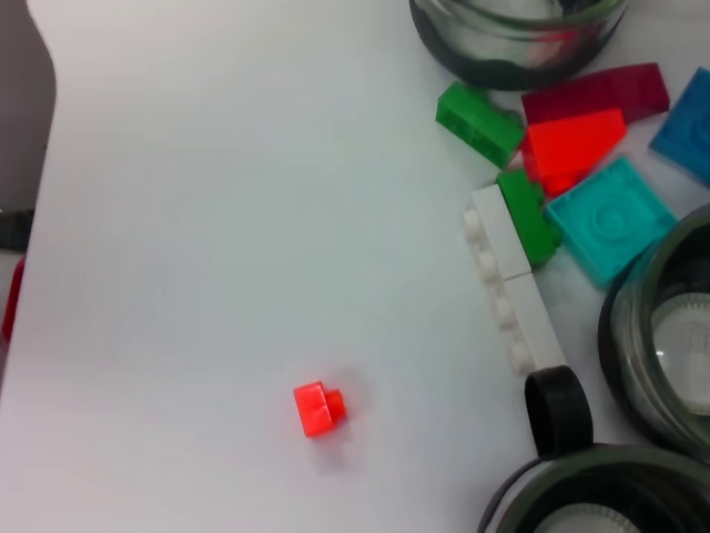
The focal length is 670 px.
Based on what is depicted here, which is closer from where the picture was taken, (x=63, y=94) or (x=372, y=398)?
(x=372, y=398)

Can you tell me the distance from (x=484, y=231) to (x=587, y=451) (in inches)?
3.11

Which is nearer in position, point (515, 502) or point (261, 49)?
point (515, 502)

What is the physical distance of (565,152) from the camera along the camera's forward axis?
0.740 feet

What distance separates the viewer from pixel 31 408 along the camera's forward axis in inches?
8.91

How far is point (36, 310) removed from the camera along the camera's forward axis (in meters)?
0.235

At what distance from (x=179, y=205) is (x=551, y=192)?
0.131 m

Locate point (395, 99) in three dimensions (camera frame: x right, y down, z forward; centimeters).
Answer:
(1.3, -6.4, 25.0)

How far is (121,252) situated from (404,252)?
0.328 feet

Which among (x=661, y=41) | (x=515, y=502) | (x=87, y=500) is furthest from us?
(x=661, y=41)

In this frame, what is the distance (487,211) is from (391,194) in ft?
0.119

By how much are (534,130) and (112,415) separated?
170 mm

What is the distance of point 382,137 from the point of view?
0.809 ft

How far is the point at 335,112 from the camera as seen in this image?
250 millimetres

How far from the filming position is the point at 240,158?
247 millimetres

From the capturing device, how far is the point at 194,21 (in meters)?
0.264

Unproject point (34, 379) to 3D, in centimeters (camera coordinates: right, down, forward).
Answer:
(-11.0, 3.6, 22.9)

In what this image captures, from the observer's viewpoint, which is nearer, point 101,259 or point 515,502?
point 515,502

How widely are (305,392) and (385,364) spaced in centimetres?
2.9

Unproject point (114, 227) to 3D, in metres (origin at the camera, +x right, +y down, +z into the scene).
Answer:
(-0.088, -0.016, 0.242)

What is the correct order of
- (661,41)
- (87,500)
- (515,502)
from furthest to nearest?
(661,41)
(87,500)
(515,502)

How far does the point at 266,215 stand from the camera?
240mm

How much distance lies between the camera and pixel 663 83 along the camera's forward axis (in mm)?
234
